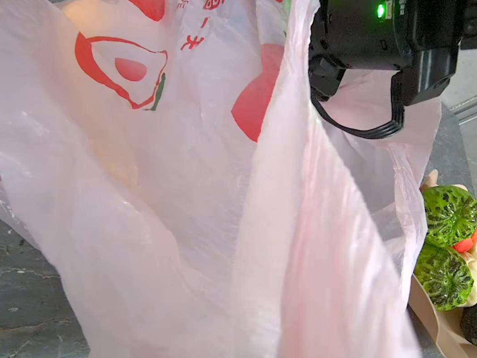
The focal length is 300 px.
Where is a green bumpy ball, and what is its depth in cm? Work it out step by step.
Pixel: (451, 204)
Edge pixels: (450, 186), (454, 244)
Size in the image = √((454 − 450)² + (244 − 186)²) = 58 px
Actual size ≈ 6.3 cm
Depth = focal length × actual size ÷ size in the image = 300 × 6.3 ÷ 58 = 32.6 cm
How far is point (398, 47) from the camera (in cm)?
14.4
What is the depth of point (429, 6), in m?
0.136
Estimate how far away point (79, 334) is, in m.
0.180
